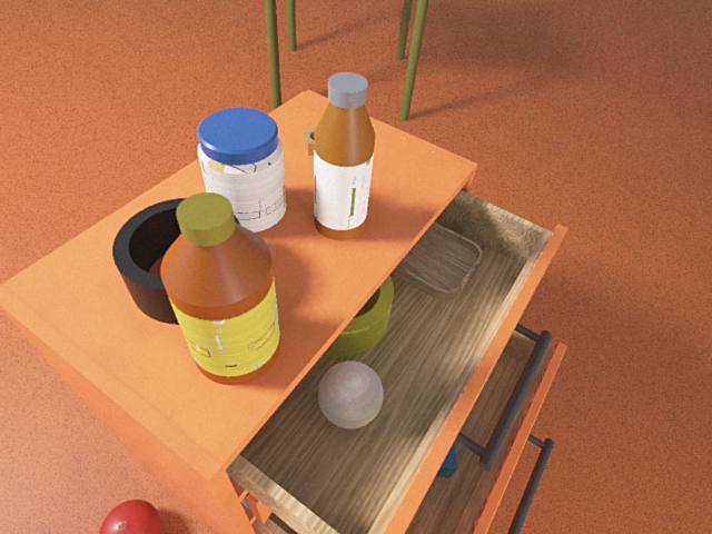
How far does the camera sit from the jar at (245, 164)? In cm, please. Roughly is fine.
38 centimeters

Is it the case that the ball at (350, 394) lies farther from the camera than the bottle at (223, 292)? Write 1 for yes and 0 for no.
1

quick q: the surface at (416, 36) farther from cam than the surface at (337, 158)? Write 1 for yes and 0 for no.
1

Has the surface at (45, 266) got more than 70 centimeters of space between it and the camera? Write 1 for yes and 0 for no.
0

